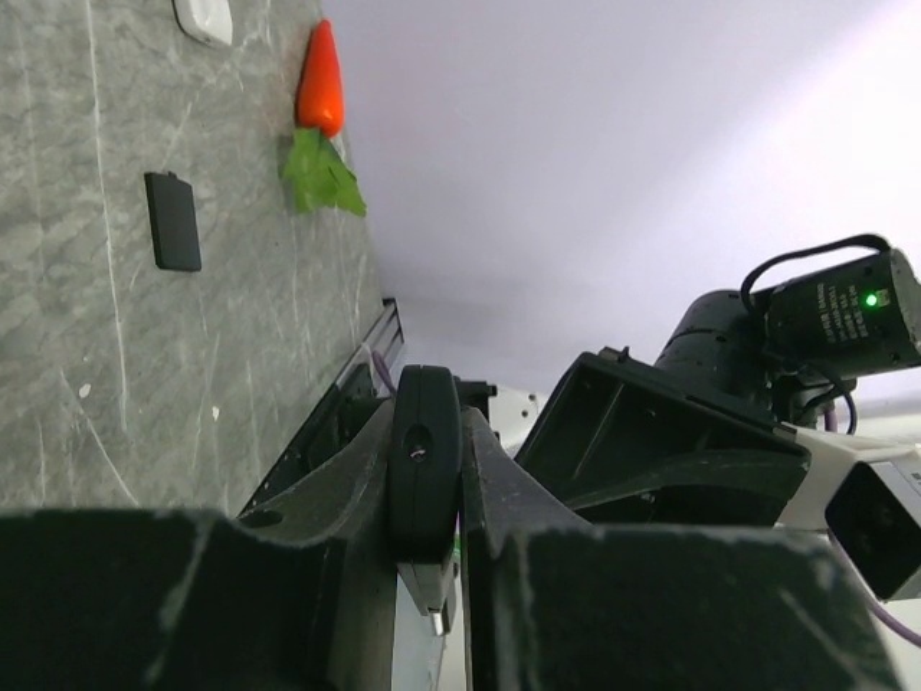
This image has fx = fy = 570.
[INFO] camera range to the small black cover @ (170, 202): 0.337 m
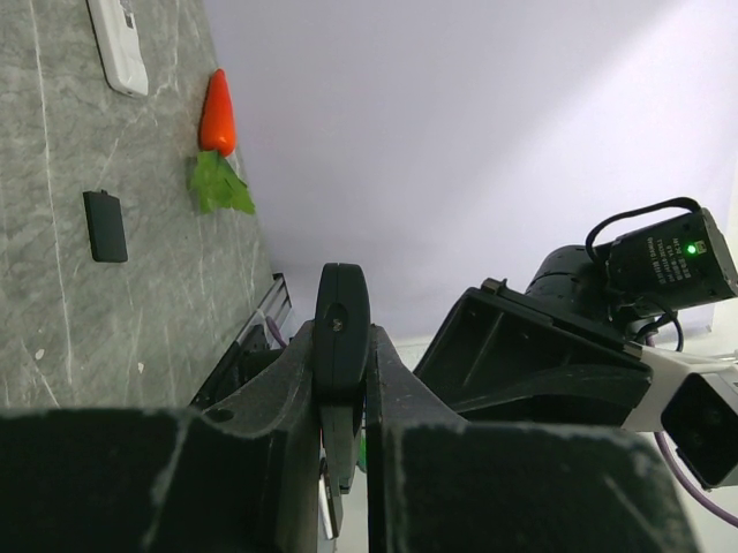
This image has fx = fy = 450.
[INFO] camera range to the small black cover @ (100, 206): 0.365 m
